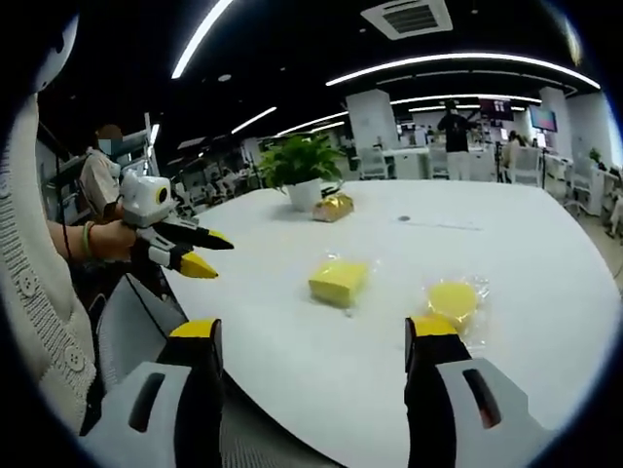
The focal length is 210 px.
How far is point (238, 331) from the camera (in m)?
0.31
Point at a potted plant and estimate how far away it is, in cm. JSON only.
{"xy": [295, 165], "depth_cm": 73.6}
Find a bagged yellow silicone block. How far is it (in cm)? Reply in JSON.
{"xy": [338, 280], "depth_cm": 33.3}
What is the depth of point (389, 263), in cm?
40.7
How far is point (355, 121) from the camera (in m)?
4.93
